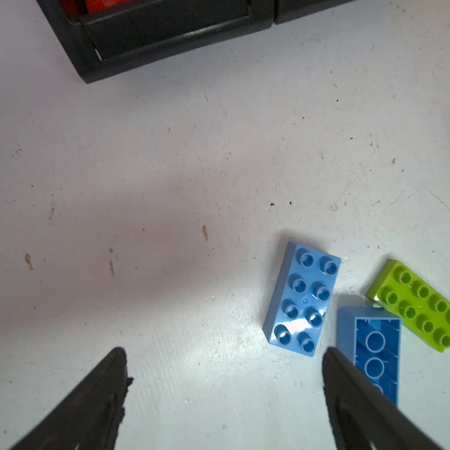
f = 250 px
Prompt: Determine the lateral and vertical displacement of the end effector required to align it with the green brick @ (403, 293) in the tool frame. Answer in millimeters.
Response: right: 128 millimeters / down: 34 millimeters

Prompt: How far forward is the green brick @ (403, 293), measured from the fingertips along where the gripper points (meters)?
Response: 0.074 meters

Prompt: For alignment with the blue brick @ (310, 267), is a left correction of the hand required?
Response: no

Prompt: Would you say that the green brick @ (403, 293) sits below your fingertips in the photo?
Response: no

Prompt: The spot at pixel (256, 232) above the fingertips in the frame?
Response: yes

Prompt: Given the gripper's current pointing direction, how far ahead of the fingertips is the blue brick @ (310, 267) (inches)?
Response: 2.7 inches

